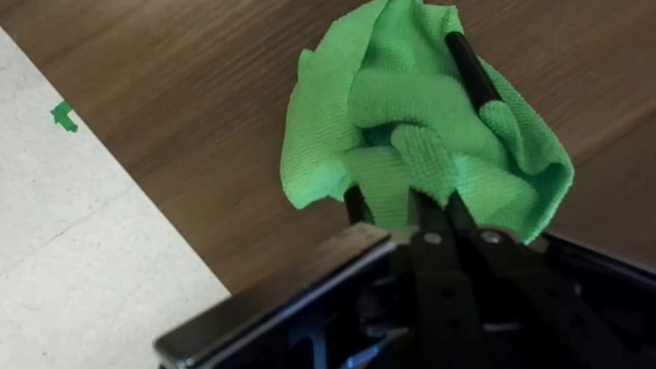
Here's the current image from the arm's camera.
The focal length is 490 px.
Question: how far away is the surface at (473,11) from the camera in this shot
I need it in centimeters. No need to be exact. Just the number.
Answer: 29

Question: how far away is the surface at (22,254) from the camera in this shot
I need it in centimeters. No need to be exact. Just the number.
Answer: 115

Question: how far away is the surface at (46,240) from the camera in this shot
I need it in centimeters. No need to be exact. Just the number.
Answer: 114

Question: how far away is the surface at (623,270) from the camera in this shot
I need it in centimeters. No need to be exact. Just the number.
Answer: 11

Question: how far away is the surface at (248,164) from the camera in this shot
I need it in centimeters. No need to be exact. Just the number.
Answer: 33

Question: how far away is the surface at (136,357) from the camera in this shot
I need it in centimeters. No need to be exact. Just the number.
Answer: 124

